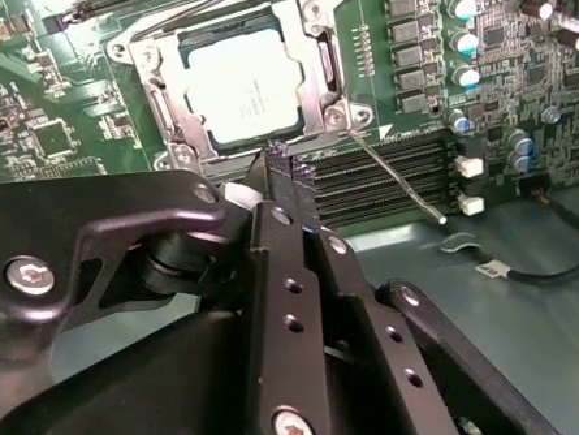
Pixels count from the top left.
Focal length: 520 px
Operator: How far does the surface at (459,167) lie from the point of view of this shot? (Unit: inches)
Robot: roughly 9.3 inches
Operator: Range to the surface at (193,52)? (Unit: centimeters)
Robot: roughly 20.6 centimeters
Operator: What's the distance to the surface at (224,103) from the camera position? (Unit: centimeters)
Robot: roughly 21.7 centimeters
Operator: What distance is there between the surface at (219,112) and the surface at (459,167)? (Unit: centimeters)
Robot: roughly 10.9 centimeters
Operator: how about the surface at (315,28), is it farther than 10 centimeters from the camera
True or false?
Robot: true
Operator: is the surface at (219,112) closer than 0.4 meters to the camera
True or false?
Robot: true
